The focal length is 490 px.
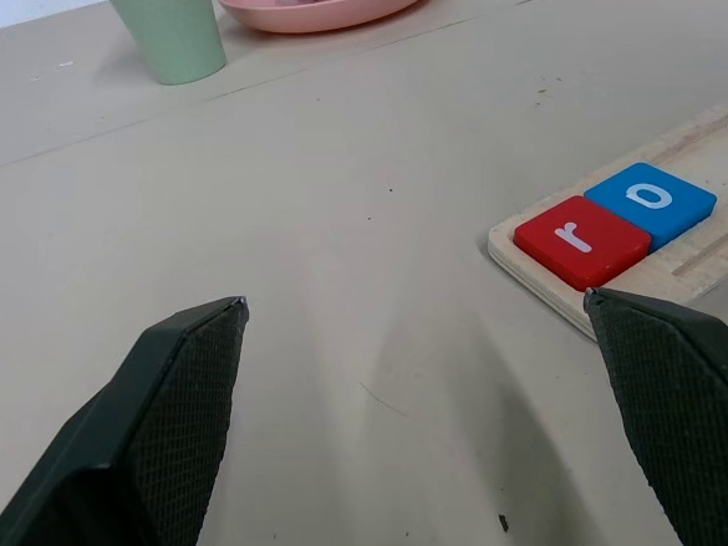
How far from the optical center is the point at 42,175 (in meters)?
0.279

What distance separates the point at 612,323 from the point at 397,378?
0.226ft

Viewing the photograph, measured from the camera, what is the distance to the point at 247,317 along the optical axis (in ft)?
0.345

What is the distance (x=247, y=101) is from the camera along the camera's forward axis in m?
0.303

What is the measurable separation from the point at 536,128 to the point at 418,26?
160 mm

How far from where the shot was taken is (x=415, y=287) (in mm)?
169

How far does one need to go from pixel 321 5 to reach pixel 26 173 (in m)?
0.206

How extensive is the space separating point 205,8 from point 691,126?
284mm

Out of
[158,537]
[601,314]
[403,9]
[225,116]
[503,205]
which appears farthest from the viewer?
[403,9]

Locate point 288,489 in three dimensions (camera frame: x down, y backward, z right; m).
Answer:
(0.056, -0.125, -0.020)

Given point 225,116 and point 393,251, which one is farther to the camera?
point 225,116

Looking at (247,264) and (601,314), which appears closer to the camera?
(601,314)

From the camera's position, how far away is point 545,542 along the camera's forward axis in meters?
0.106

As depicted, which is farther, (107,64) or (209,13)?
(107,64)

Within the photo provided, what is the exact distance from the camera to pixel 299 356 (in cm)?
15.7

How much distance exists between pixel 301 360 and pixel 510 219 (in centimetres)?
8.9

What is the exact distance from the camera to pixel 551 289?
0.148 m

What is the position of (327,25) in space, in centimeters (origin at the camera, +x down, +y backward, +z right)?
(-16.9, -33.5, -2.4)

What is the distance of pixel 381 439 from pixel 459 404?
2.4 cm

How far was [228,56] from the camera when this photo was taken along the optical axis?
1.168 feet

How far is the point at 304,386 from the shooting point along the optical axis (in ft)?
0.486

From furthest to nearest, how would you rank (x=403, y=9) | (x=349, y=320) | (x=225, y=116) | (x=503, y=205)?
(x=403, y=9), (x=225, y=116), (x=503, y=205), (x=349, y=320)

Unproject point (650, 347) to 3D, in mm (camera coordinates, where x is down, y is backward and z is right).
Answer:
(12, -78, 47)
